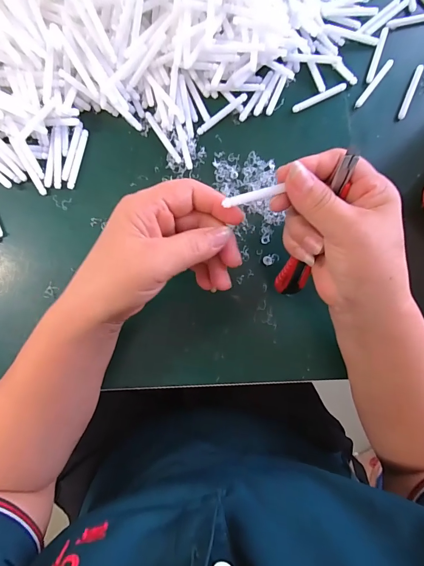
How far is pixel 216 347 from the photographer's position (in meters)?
0.33

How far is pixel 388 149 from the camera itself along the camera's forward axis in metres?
0.34

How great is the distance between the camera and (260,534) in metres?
0.19

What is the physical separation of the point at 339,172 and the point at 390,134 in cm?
17.2

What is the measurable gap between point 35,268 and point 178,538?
258 mm

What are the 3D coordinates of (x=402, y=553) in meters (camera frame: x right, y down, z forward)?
(0.110, 0.156, 0.191)

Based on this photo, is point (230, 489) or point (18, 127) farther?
point (18, 127)

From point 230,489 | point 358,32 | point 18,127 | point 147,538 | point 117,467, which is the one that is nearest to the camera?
point 147,538

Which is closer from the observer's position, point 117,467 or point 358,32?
point 358,32

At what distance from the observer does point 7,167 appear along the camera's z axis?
31.7 centimetres

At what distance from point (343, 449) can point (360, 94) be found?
431mm

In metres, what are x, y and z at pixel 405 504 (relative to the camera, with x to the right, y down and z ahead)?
(0.128, 0.146, 0.219)

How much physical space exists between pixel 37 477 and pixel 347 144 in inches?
16.64

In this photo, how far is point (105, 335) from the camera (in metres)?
0.25

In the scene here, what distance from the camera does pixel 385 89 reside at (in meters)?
0.34

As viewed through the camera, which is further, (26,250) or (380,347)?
(26,250)

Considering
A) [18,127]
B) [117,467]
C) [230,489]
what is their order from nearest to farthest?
[230,489] < [18,127] < [117,467]

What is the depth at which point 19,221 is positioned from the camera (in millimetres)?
323

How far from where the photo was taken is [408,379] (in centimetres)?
26.0

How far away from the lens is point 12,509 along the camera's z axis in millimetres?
255

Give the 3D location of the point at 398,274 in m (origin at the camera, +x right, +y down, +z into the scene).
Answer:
(0.123, -0.006, 0.219)

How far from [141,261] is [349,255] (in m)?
0.14

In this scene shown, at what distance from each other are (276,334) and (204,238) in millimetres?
146
